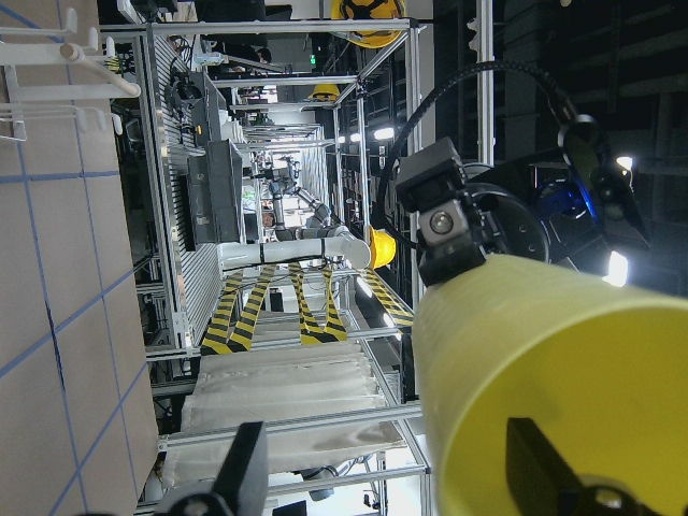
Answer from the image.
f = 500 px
Judging by eye, the spot at column 189, row 80 is 210.9 centimeters from the camera.
The distance between the lens and the spot at column 84, row 261 is 94.0 centimeters.
Measured point to point, the spot at column 105, row 86 and the spot at column 84, row 261 are 37.2 centimeters apart.
Of the two, the spot at column 528, row 345 and the spot at column 214, row 345, the farther is the spot at column 214, row 345.
Of the spot at column 664, row 359 and the spot at column 195, row 98, the camera is farther from the spot at column 195, row 98.
The z-distance from the camera to the spot at column 105, row 86 is 71.0 centimeters.
The straight-line distance between the spot at column 528, row 345 and the spot at column 195, row 98 is 217.3 centimeters.
